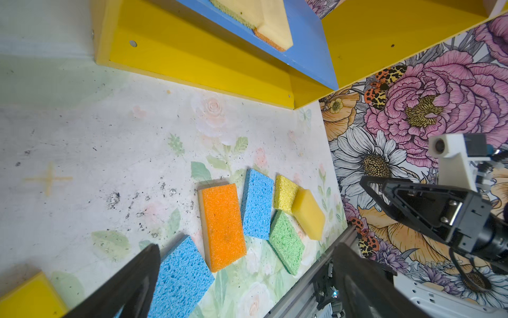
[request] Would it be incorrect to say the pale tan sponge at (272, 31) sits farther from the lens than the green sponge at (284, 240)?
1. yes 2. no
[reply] 1.
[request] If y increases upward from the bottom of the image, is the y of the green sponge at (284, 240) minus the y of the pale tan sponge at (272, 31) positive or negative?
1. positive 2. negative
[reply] 2.
